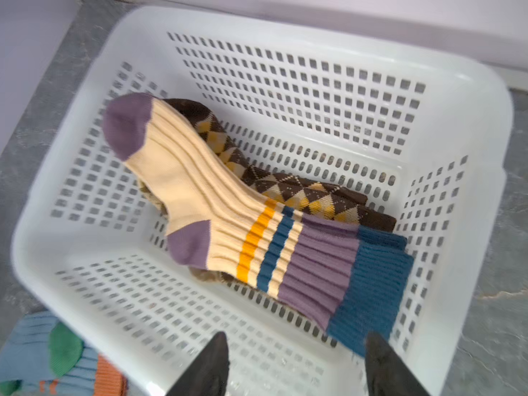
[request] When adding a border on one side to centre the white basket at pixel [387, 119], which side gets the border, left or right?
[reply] right
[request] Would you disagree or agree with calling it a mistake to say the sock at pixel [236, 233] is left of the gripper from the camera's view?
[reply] disagree
